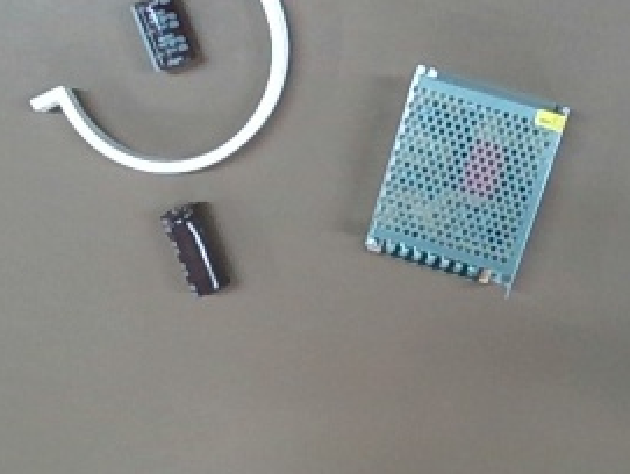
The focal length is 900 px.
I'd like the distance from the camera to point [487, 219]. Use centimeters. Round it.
58
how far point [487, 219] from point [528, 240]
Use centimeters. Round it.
5
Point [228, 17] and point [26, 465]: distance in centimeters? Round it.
37
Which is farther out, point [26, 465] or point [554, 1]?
point [26, 465]
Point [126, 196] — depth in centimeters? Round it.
64
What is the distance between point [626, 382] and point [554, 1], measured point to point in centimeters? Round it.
27
